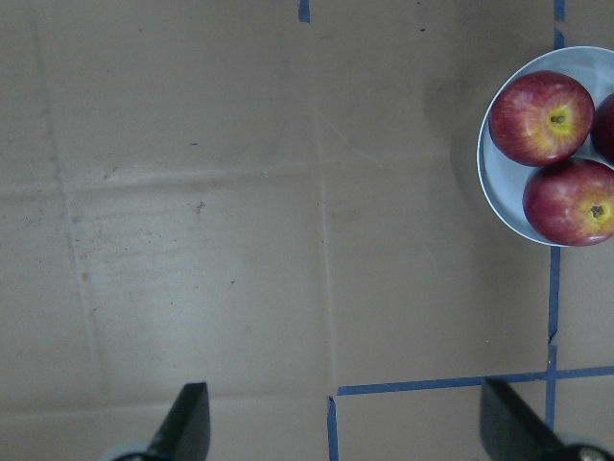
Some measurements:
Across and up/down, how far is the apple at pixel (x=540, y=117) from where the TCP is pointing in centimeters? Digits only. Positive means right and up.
17.1, 12.8
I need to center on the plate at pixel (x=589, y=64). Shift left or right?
right
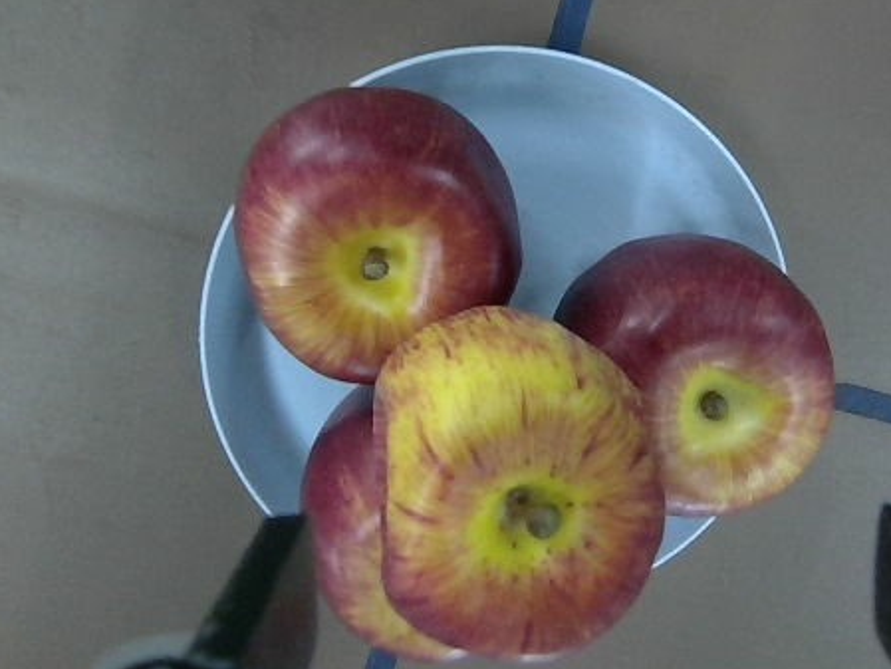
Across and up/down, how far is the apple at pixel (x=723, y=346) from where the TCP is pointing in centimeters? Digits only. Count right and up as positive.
3.9, 1.3
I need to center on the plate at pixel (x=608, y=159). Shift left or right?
right
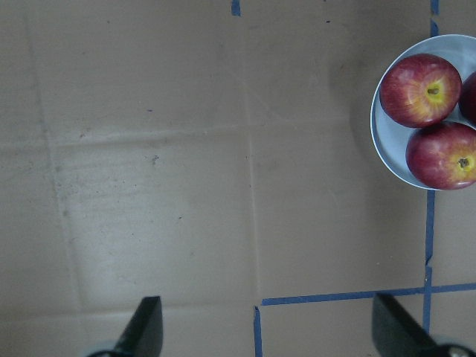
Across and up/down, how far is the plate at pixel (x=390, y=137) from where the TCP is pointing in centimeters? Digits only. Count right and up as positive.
17.1, 8.2
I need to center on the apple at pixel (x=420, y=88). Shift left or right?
right
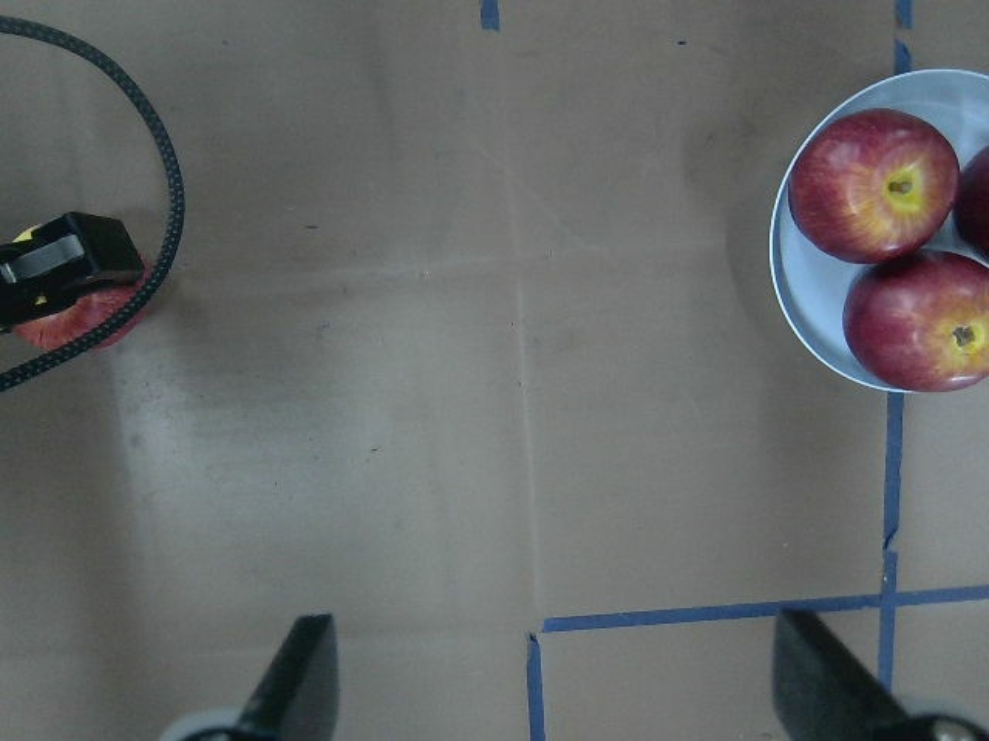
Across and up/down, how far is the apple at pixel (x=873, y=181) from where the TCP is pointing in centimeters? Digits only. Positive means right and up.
17.2, 13.1
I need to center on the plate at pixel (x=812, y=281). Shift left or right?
right
